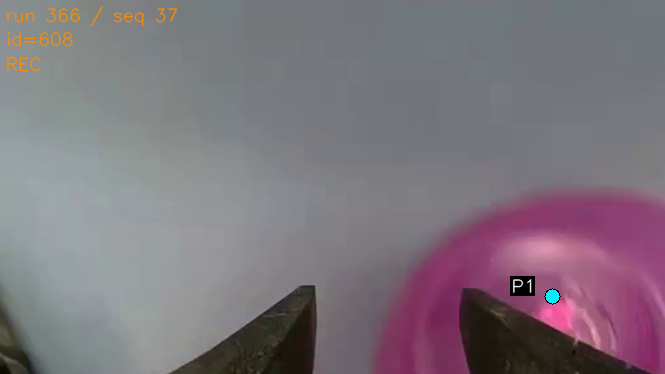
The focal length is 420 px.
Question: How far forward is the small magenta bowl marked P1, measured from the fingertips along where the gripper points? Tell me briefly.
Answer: 46 mm more.

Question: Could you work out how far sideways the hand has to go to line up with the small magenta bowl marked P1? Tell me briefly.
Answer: Close to 69 mm to the right.

